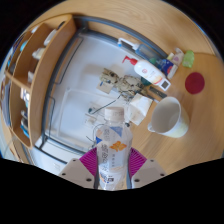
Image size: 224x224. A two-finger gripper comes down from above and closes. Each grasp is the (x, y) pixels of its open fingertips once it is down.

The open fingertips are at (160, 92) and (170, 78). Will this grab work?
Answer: Yes

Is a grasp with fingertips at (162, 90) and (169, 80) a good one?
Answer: Yes

